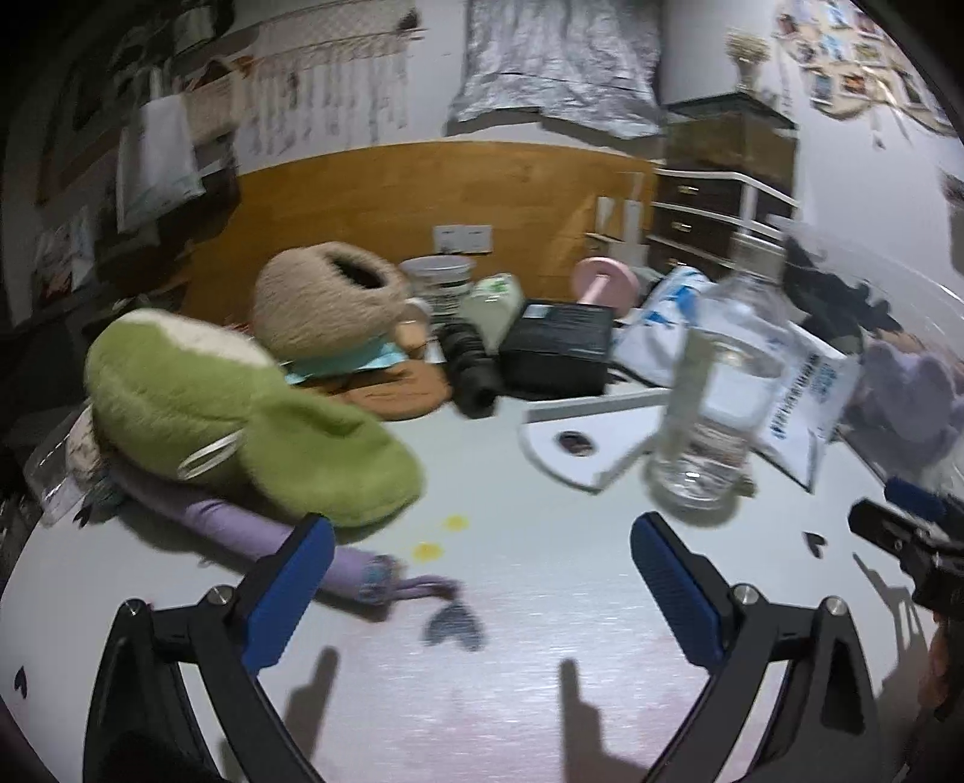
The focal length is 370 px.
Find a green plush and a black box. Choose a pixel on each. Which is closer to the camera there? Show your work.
Green plush: at (172, 384), depth: about 14.5 cm
Black box: at (553, 355), depth: about 30.1 cm
Depths: 14.5 < 30.1
Answer: green plush
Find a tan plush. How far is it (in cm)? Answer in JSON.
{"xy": [323, 300], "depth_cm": 28.0}
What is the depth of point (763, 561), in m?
0.170
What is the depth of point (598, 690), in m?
0.125
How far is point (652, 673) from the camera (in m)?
0.128
